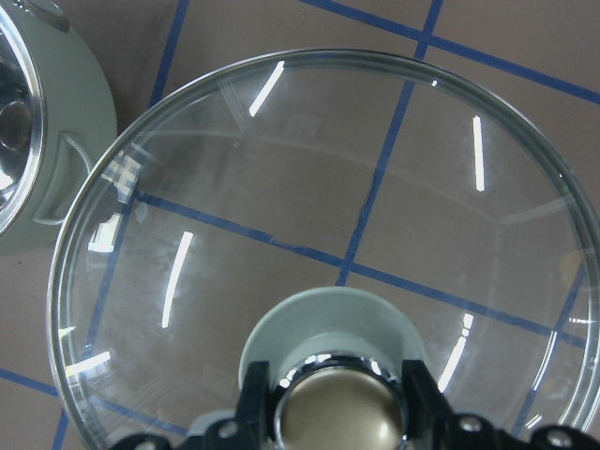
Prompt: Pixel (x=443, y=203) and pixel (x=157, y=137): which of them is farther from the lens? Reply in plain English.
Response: Between pixel (x=157, y=137) and pixel (x=443, y=203), the one that lies farther from the camera is pixel (x=443, y=203).

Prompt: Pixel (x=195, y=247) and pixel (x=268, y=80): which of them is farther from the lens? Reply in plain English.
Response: Between pixel (x=268, y=80) and pixel (x=195, y=247), the one that lies farther from the camera is pixel (x=195, y=247).

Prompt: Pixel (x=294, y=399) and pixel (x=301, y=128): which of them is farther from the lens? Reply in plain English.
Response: Between pixel (x=301, y=128) and pixel (x=294, y=399), the one that lies farther from the camera is pixel (x=301, y=128).

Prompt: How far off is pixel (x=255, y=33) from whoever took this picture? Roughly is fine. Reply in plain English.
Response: Seen from the camera, pixel (x=255, y=33) lies at a depth of 427mm.

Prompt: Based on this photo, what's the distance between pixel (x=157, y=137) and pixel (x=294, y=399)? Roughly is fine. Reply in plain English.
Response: The segment joining pixel (x=157, y=137) and pixel (x=294, y=399) has a length of 146mm.

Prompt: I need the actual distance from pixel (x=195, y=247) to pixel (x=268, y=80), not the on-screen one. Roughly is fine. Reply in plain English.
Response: The estimated distance from pixel (x=268, y=80) to pixel (x=195, y=247) is 265mm.

